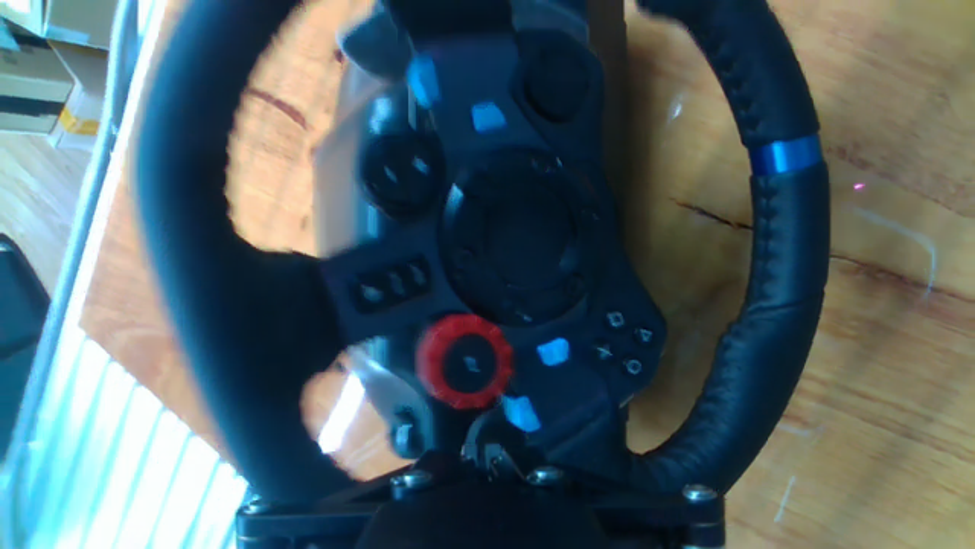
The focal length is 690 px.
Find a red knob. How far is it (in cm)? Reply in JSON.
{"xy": [465, 356], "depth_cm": 25.6}
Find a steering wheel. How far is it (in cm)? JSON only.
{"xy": [268, 310], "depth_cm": 22.4}
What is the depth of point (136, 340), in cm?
62.7
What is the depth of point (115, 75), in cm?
60.7
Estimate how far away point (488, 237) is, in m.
0.263
